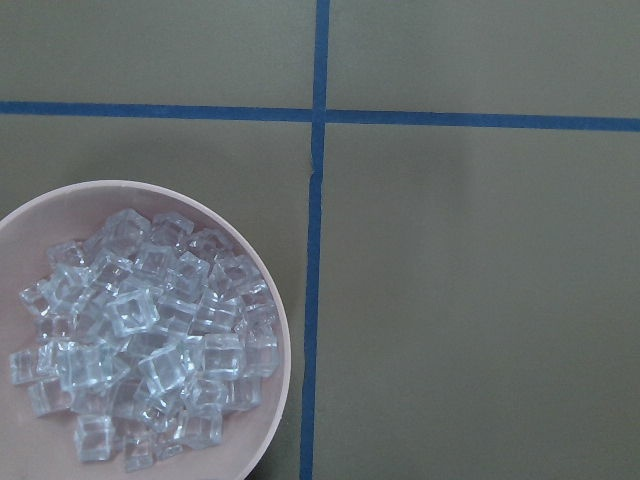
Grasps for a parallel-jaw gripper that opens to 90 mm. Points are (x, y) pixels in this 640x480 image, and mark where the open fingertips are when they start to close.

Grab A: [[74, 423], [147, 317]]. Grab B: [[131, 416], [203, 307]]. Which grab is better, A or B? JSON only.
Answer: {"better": "B", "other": "finger_hits_object"}

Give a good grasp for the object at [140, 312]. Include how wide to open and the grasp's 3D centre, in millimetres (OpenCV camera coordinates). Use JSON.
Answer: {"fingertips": [[140, 409], [194, 317]], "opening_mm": 71, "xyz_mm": [-100, 81, 301]}

